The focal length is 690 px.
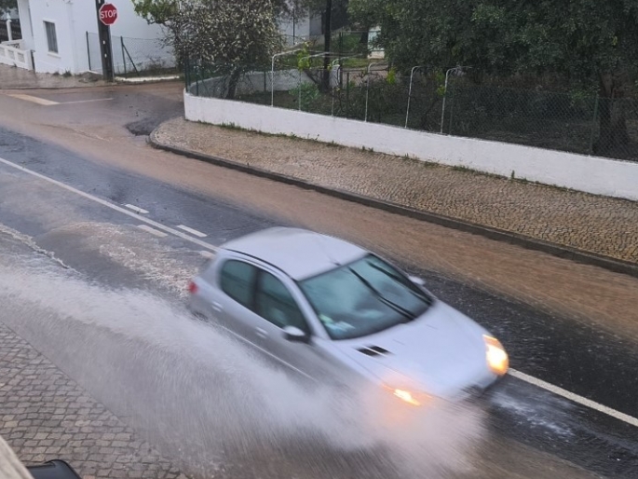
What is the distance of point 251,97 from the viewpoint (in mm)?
21118

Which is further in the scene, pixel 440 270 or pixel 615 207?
pixel 440 270

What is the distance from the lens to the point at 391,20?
57.6ft

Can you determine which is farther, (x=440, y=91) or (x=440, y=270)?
(x=440, y=91)

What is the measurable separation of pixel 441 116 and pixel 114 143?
29.8ft

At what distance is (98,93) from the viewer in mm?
27568

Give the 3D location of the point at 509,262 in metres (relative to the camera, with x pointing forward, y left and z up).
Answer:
(10.08, -2.73, -0.33)

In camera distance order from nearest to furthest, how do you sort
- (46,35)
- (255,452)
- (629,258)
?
(255,452) → (629,258) → (46,35)

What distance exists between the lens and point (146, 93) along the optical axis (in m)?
27.4

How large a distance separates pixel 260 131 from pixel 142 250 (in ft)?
30.9

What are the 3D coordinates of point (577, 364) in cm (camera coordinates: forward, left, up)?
(723, -266, -129)

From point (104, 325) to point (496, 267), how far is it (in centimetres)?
539

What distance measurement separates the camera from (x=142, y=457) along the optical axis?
591 cm

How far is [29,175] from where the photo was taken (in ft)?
49.4

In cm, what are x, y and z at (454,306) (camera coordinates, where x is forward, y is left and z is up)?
(853, -165, -81)

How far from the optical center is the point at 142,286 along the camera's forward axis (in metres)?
9.22

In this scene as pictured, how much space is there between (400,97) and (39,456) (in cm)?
1271

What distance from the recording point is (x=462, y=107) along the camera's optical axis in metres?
15.0

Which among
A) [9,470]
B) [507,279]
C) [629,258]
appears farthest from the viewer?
[507,279]

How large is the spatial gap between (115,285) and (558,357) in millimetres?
5607

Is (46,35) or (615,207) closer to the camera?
(615,207)

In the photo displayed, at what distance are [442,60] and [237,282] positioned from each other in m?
9.92

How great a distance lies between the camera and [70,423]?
640 centimetres
